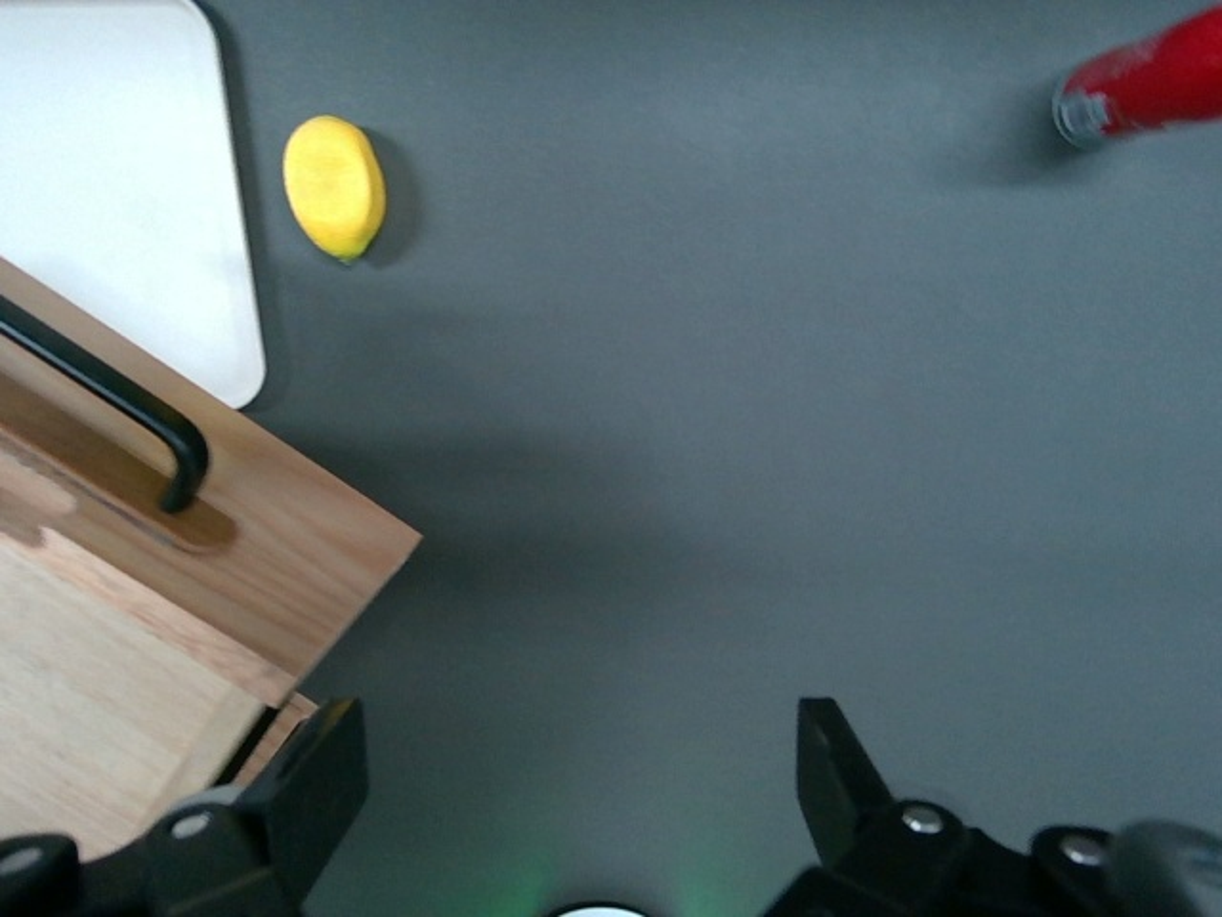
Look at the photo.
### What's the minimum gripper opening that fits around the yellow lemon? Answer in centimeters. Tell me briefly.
Around 5.9 centimetres across.

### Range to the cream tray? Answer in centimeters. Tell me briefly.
About 48.5 centimetres from the camera.

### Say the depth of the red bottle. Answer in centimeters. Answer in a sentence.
The depth is 37.5 centimetres.

